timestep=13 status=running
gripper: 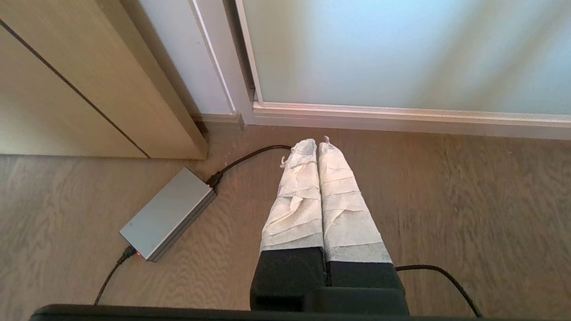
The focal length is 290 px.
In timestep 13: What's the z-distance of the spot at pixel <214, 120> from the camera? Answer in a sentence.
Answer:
The distance between the lens and the spot at pixel <214, 120> is 30.8 inches.
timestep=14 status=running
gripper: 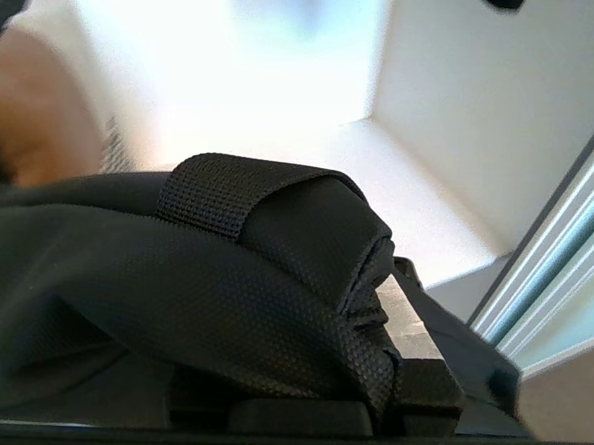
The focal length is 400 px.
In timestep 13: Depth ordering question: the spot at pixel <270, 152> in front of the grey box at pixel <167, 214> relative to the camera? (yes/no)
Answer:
No
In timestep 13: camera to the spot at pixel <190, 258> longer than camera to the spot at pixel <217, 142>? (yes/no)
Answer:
No
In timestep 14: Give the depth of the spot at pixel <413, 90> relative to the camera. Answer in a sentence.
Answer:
Measured from the camera, the spot at pixel <413, 90> is 37.1 inches away.
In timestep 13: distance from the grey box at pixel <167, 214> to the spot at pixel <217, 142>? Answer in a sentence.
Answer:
The distance of the grey box at pixel <167, 214> from the spot at pixel <217, 142> is about 9.4 inches.
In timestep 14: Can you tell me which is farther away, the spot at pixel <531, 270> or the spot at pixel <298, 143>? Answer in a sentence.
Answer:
Between the spot at pixel <531, 270> and the spot at pixel <298, 143>, the greater distance from the camera belongs to the spot at pixel <298, 143>.
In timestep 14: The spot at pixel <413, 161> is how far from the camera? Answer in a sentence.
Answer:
The camera is separated from the spot at pixel <413, 161> by 37.5 inches.
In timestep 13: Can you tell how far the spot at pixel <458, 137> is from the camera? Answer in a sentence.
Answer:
The z-distance from the camera to the spot at pixel <458, 137> is 31.0 inches.
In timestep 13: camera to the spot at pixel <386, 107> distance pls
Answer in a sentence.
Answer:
From the lens, the spot at pixel <386, 107> is about 29.6 inches away.
